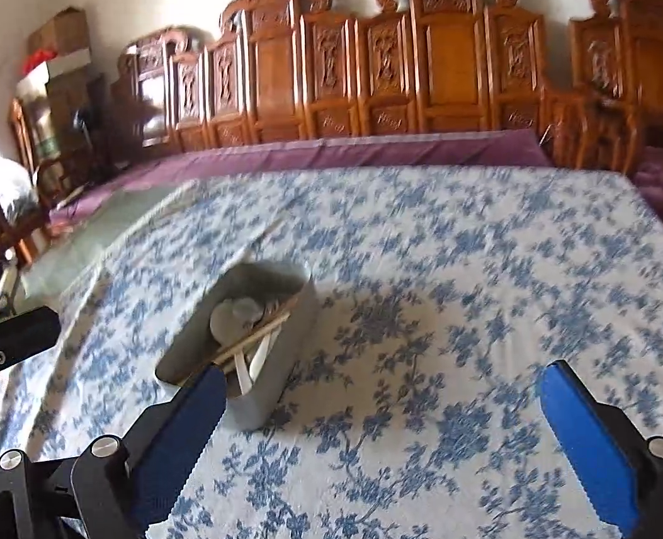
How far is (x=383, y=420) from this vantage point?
0.338m

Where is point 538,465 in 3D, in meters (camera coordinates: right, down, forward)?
(0.167, 0.168, 0.262)

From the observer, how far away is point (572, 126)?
32.08 inches

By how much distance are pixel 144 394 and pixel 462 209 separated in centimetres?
55.2

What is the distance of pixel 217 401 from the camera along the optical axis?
0.109 meters

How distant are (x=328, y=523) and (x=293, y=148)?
1.325 meters

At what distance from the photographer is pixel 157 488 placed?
7.2 cm

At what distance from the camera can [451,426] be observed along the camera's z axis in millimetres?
316

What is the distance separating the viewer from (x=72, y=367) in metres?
0.461

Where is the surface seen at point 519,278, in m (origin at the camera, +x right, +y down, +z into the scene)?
(0.240, 0.013, 0.458)

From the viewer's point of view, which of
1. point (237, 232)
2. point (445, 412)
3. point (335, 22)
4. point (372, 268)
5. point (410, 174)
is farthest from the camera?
point (335, 22)

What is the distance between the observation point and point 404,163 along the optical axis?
111.4 centimetres

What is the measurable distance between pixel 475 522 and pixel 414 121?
1.340m

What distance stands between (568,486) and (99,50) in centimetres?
255.0

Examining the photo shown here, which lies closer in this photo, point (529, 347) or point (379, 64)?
point (529, 347)

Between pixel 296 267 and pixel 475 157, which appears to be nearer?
pixel 296 267

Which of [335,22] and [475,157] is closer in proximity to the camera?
[475,157]

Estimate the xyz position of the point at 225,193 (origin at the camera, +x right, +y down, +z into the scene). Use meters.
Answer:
(-0.249, -0.172, 0.865)

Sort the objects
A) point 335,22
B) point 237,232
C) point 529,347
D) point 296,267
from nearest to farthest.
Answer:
1. point 529,347
2. point 296,267
3. point 237,232
4. point 335,22

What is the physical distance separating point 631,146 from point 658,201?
168 mm

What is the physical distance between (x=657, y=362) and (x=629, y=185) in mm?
489

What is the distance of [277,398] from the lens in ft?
1.229

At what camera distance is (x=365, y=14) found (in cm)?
126.3
